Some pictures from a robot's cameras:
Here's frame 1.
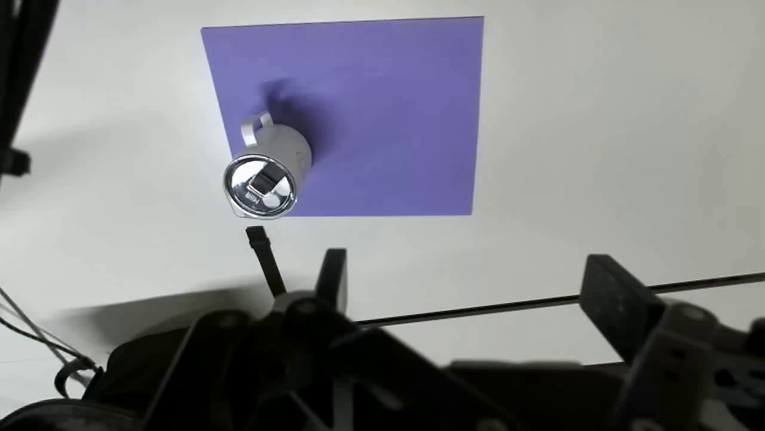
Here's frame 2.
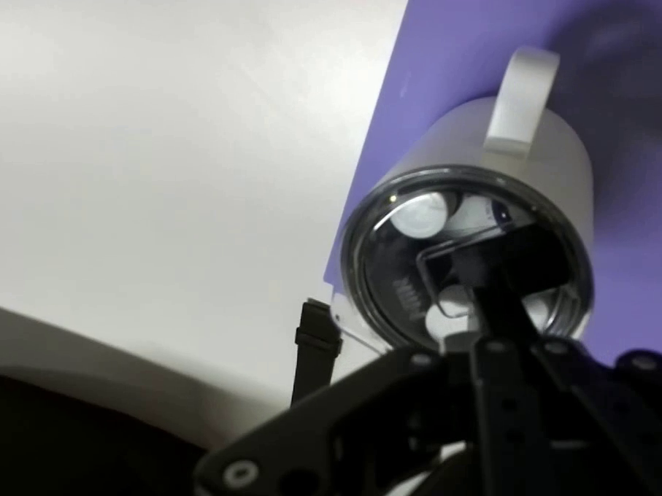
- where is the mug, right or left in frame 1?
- left
